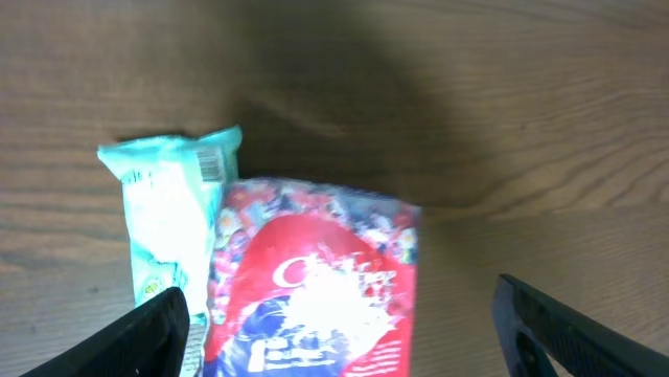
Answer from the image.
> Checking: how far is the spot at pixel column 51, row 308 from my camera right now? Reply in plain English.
The spot at pixel column 51, row 308 has a depth from the camera of 21 cm.
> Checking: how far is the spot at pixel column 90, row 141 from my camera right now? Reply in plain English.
The spot at pixel column 90, row 141 has a depth from the camera of 22 cm.
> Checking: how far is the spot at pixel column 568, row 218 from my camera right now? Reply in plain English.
The spot at pixel column 568, row 218 has a depth from the camera of 32 cm.
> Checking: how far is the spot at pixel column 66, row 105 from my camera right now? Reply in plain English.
The spot at pixel column 66, row 105 has a depth from the camera of 22 cm.
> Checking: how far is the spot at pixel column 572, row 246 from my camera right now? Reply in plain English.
The spot at pixel column 572, row 246 has a depth from the camera of 32 cm.
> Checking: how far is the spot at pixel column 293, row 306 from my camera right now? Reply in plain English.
The spot at pixel column 293, row 306 has a depth from the camera of 17 cm.
